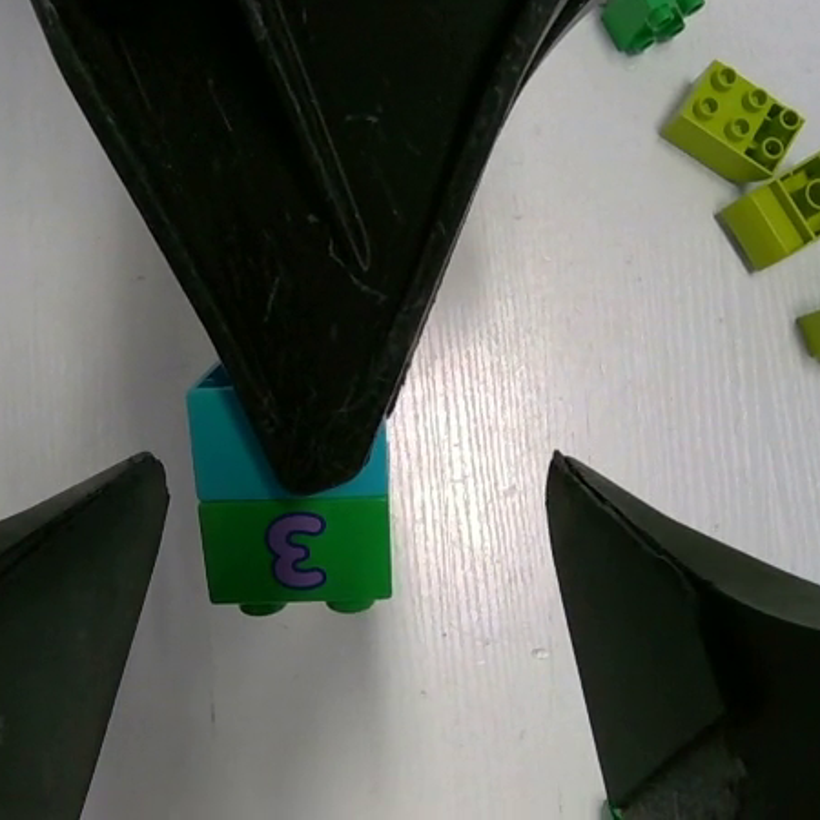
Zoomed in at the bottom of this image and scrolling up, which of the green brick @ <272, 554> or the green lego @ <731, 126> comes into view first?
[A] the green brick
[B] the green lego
A

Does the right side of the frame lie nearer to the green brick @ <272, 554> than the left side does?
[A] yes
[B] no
B

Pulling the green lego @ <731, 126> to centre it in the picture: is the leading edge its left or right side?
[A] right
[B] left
B

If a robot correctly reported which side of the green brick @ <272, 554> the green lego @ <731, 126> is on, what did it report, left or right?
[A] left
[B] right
B

